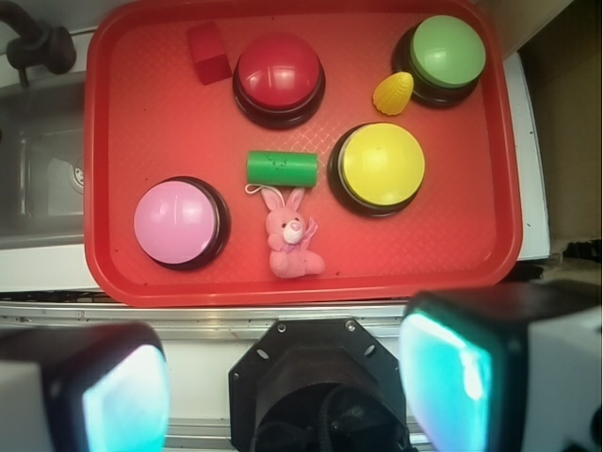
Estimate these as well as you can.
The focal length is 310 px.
At what distance from the camera does the bunny at (290, 236) appear in mm? Leave out the unit.
266
How far from the camera would you say the cylinder at (283, 169) is in mm? Leave out the unit.
271
Am I right that the pink button at (176, 222) is closer to the camera than point (391, 37), or not?
yep
What's the z-distance of point (316, 330) from the camera in mm? Leave out the unit.
267
Find the distance between point (320, 346) and the camera. Report lengths in mm. Leave out the unit.
261
